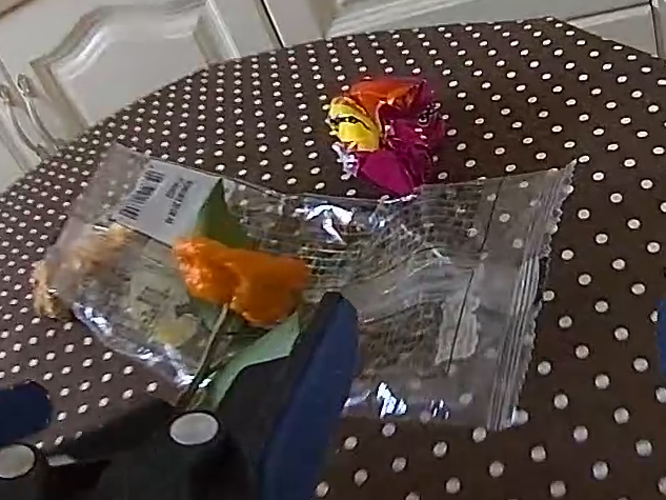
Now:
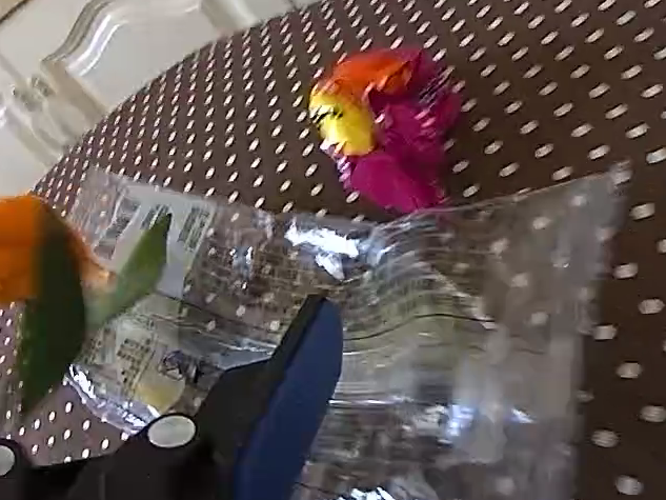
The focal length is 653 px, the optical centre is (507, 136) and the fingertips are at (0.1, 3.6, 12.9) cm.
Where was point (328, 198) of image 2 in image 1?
[331, 190]
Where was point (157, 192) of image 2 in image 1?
[180, 169]
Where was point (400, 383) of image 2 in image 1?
[392, 319]
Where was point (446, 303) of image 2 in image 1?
[432, 260]
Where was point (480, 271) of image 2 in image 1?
[462, 243]
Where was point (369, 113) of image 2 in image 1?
[379, 122]
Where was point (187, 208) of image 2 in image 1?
[211, 183]
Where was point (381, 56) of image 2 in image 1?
[388, 83]
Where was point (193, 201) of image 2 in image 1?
[216, 178]
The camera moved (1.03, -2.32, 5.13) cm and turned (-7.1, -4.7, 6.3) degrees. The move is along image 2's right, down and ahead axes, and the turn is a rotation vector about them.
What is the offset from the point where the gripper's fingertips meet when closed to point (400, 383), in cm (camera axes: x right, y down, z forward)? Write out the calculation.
Match in image 1: (392, 319)
Lens distortion: large, but it mostly cancels out here
Corrected for the turn = (392, 319) rotated by (7.1, 4.7, -6.3) degrees = (464, 241)
Parallax in y = 241 − 383 = -142 px
Pixels from centre = 241 − 136 = 105 px
Depth = (focal length × move down − pixels from centre × move ahead) ÷ parallax = (653 × (-2.32) − 105 × 5.13) ÷ (-142) = (-1514.96 − 538.65) ÷ (-142) = -2053.61 ÷ (-142) = 14.5 cm
Right of the camera ≈ -2.5 cm
Down from the camera ≈ 5.8 cm
Offset = (right, down, depth) − fingertips = (-2.5, 5.8, 14.5) − (0.1, 3.6, 12.9) = (-2.6, 2.2, 1.6) cm
Is that point where the fingertips would close? no
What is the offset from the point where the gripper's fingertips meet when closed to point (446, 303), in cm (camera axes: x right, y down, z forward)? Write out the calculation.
Match in image 1: (432, 260)
Lens distortion: small
Corrected for the turn = (432, 260) rotated by (7.1, 4.7, -6.3) degrees = (496, 182)
Parallax in y = 182 − 303 = -121 px
Pixels from centre = 182 − 136 = 46 px
Depth = (focal length × move down − pixels from centre × move ahead) ÷ parallax = (653 × (-2.32) − 46 × 5.13) ÷ (-121) = (-1514.96 − 235.98) ÷ (-121) = -1750.94 ÷ (-121) = 14.5 cm
Right of the camera = (x − centre x) × depth ÷ focal length = (446 − 507) × 14.5 ÷ 653 = -1.4 cm
Down from the camera = (y − centre y) × depth ÷ focal length = (303 − 136) × 14.5 ÷ 653 = 3.7 cm
Offset = (right, down, depth) − fingertips = (-1.4, 3.7, 14.5) − (0.1, 3.6, 12.9) = (-1.5, 0.1, 1.6) cm
Is that point where the fingertips would close? maybe
